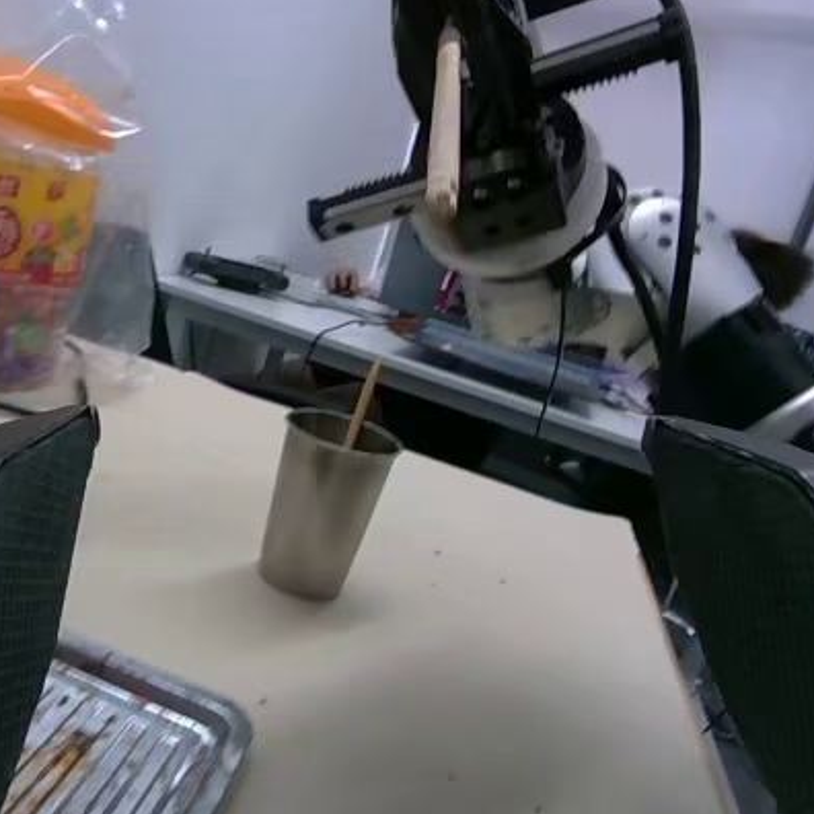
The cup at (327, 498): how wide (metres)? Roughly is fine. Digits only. 0.05
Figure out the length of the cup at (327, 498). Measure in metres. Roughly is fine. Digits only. 0.09
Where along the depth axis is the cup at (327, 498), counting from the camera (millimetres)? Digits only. 399
